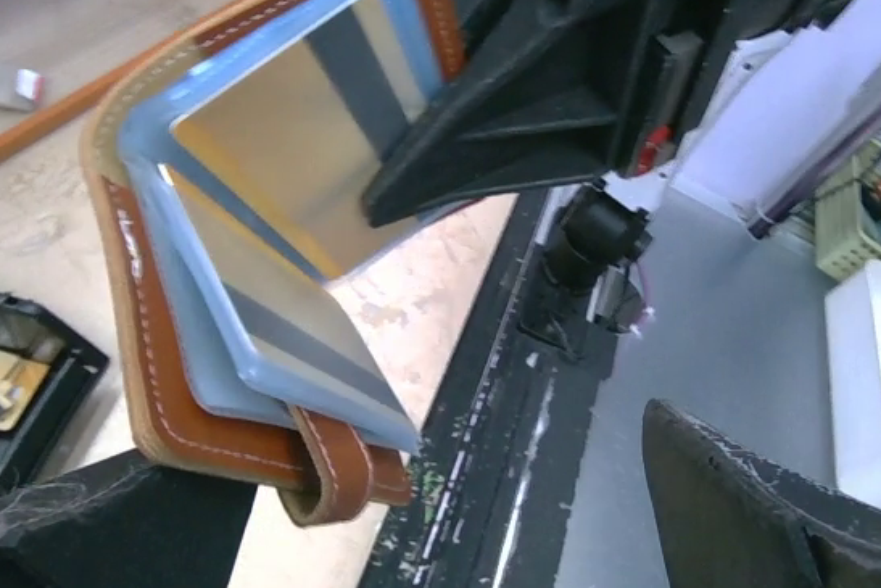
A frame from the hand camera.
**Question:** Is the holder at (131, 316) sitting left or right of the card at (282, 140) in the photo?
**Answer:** left

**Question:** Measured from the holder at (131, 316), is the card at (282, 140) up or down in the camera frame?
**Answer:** up

